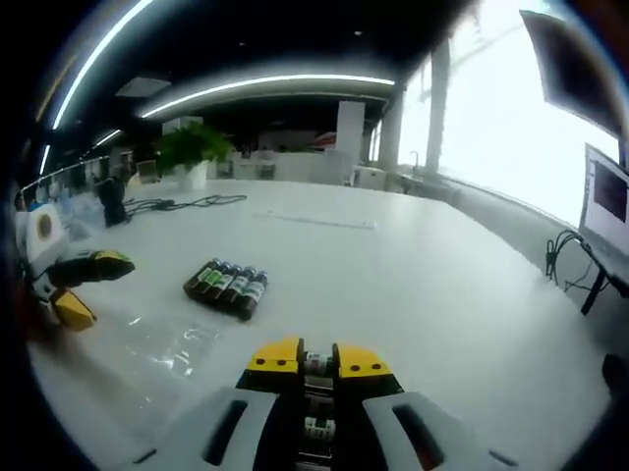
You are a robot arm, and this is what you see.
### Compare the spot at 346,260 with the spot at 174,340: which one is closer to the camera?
The spot at 174,340 is nearer.

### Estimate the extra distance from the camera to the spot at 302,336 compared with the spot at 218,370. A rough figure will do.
The spot at 302,336 is 5 cm farther back.

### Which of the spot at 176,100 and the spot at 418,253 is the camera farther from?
The spot at 176,100 lies farther out.

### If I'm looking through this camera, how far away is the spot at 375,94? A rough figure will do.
Maybe 351 cm.

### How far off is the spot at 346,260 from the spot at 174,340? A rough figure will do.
I get 25 cm.

